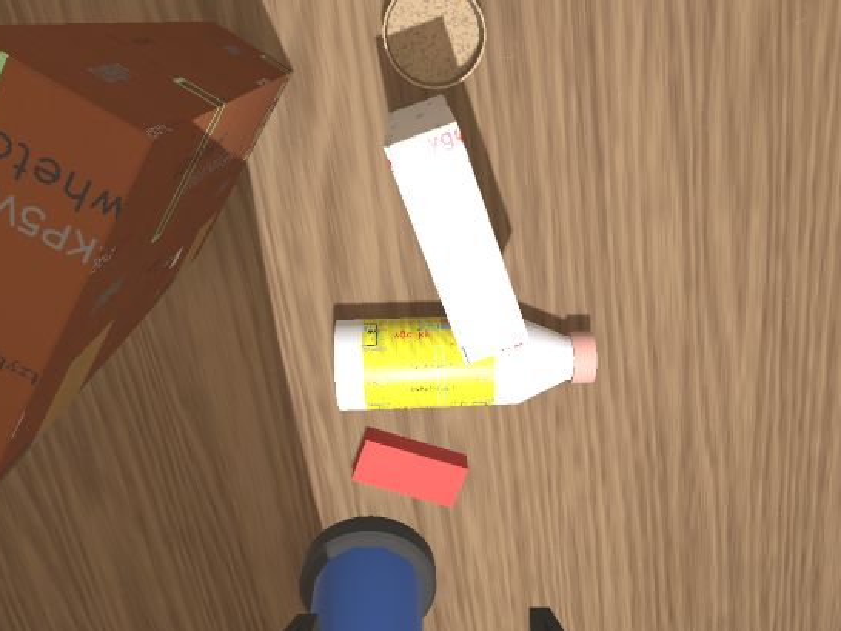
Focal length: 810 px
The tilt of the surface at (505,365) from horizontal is 16 degrees.
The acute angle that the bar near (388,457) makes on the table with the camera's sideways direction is 19 degrees.
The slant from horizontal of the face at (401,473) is 0 degrees.
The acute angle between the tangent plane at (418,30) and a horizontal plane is 0 degrees.
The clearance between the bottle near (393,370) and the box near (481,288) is 1.4 centimetres.
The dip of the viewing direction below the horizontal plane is 70 degrees.
